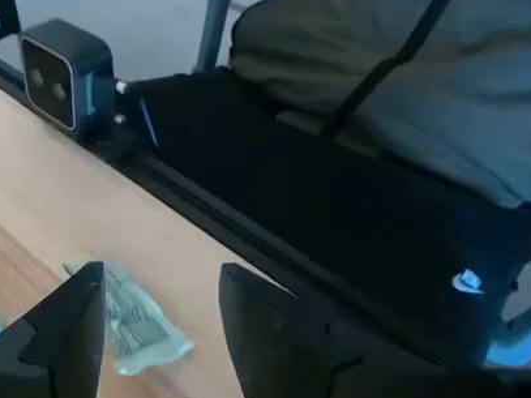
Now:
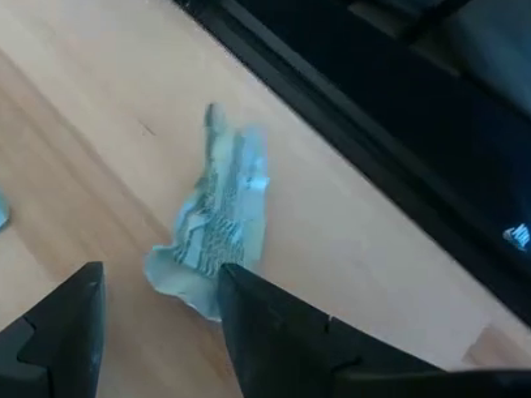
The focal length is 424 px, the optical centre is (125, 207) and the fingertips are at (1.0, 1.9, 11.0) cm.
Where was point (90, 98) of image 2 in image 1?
[52, 241]
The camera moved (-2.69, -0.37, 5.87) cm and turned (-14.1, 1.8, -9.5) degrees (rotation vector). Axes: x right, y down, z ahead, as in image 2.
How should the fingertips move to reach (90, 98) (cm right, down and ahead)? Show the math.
Same point in image 1: (52, 241)
Lens distortion: small
Without the rotation = (52, 241) rotated by (14.1, -1.8, 9.5) degrees = (41, 122)
Disparity in x = 41 - 90 = -49 px
Pixels from centre = 41 - 125 = -84 px
Depth = (focal length · move right - pixels from centre · move ahead) / disparity = (424 · (-2.69) - (-84) · 5.87) / (-49) = (-1140.56 - (-493.08)) / (-49) = -647.48 / (-49) = 13.2 cm
Right of the camera = (x - centre x) · depth / focal length = (90 - 125) · 13.2 / 424 = -1.1 cm
Down from the camera = (y - centre y) · depth / focal length = (98 - 207) · 13.2 / 424 = -3.4 cm
From the fingertips = (right, down, depth) - fingertips = (-1.1, -3.4, 13.2) - (1.0, 1.9, 11.0) = (-2.1, -5.3, 2.2) cm
Between the fingers? no
